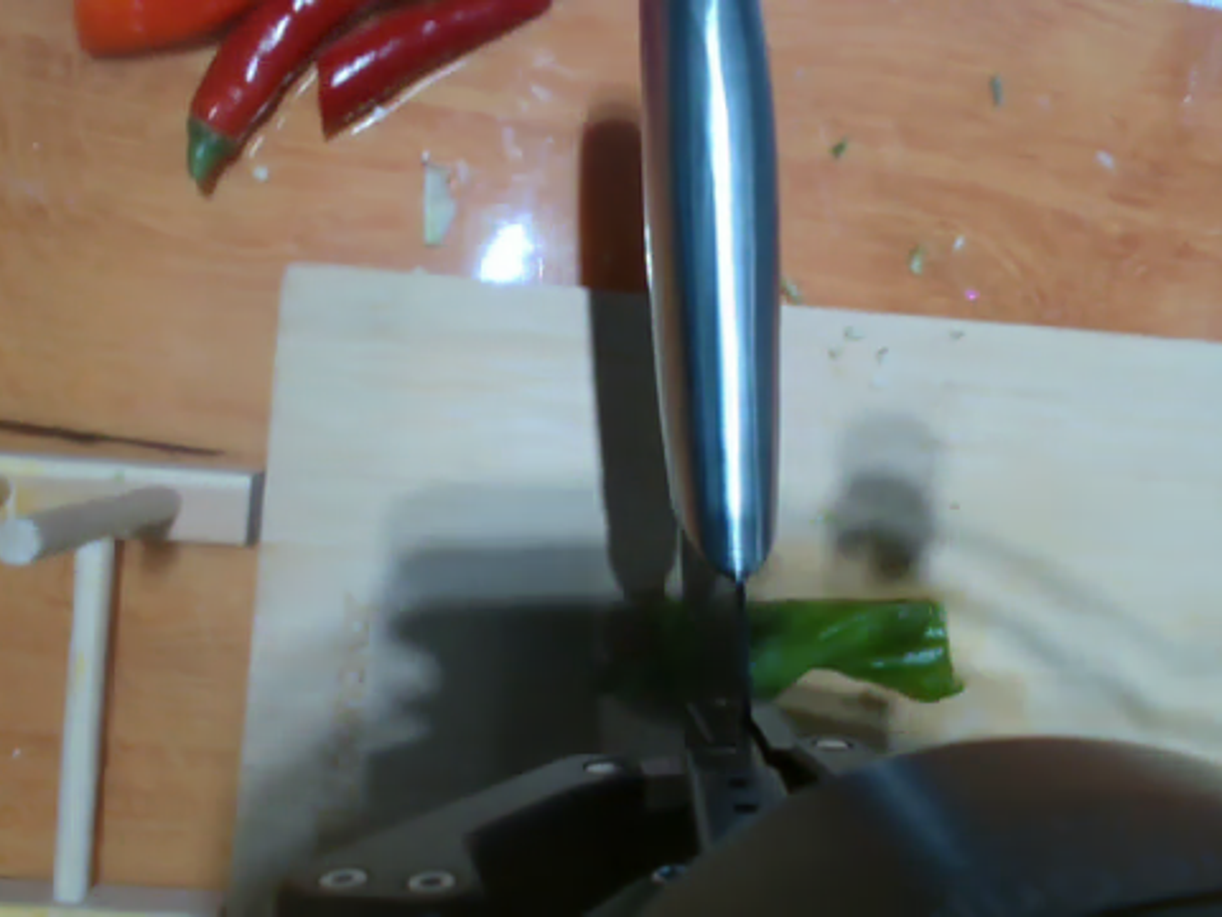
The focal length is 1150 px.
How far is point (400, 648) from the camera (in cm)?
29.9
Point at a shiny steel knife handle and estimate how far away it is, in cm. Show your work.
Location: (706, 75)
Endpoints: (654, 291), (778, 286)
Span in the image = √((778 - 654)² + (291 - 286)²) = 124 px
Real span ≈ 1.8 cm
Distance from the camera = focal length × real span / span in the image = 1150 × 1.8 / 124 = 16.7 cm
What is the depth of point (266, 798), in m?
0.30
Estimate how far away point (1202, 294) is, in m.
0.33
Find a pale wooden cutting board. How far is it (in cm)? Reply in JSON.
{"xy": [1118, 459], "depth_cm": 30.9}
